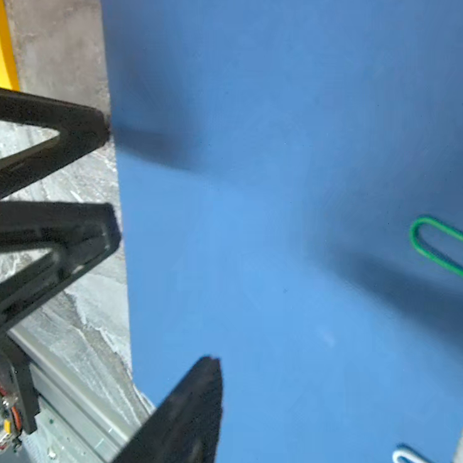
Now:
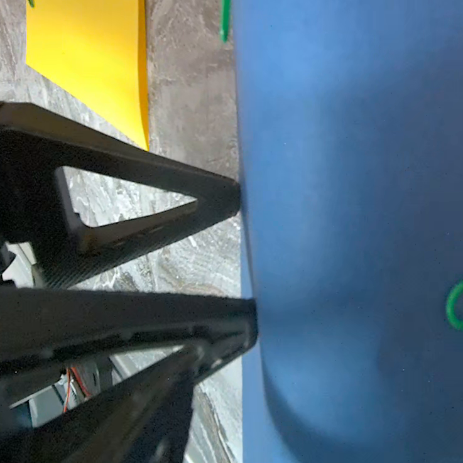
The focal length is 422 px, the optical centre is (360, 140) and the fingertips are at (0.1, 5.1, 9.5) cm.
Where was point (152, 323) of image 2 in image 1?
out of view
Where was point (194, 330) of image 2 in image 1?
[42, 232]
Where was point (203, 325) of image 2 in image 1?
[52, 227]
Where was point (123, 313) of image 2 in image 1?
out of view
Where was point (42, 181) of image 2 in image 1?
out of view
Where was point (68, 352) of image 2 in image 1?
out of view
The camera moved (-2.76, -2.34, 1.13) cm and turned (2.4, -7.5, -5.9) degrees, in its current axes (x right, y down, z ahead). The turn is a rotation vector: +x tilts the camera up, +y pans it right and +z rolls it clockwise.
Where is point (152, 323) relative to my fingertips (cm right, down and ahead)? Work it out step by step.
In image 1: out of view, so can't triangulate
Depth ~ 9.4 cm
Right of the camera ~ -4.6 cm
Down from the camera ~ 3.8 cm
Offset = (right, down, depth) - fingertips = (-4.6, 3.8, 9.4) - (0.1, 5.1, 9.5) = (-4.7, -1.3, -0.1) cm
Between the fingers? maybe
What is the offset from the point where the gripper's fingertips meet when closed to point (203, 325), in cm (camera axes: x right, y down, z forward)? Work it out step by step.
In image 1: (52, 227)
Lens distortion: small
With the camera's turn undone = (52, 227) rotated by (-2.4, 7.5, 5.9) degrees = (120, 211)
Parallax in y = 211 - 325 = -114 px
Pixels from centre = 211 - 140 = 71 px
Depth = (focal length * move down - pixels from centre * move ahead) / parallax = (422 * (-2.34) - 71 * 1.13) / (-114) = (-987.48 - 80.23) / (-114) = -1067.71 / (-114) = 9.4 cm
Right of the camera ~ -3.5 cm
Down from the camera ~ 3.8 cm
Offset = (right, down, depth) - fingertips = (-3.5, 3.8, 9.4) - (0.1, 5.1, 9.5) = (-3.6, -1.3, -0.1) cm
Between the fingers? maybe
